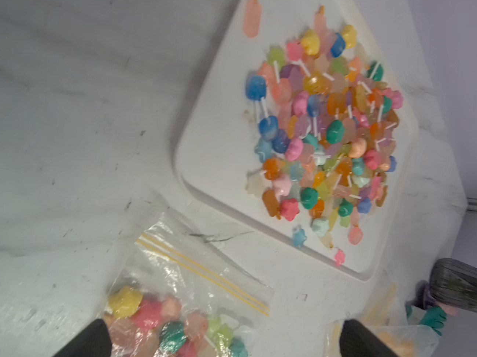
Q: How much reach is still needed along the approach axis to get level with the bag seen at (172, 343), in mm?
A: 71 mm along the approach axis.
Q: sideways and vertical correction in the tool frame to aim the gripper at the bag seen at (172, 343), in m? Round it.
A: Move the gripper 0.05 m left and 0.11 m down.
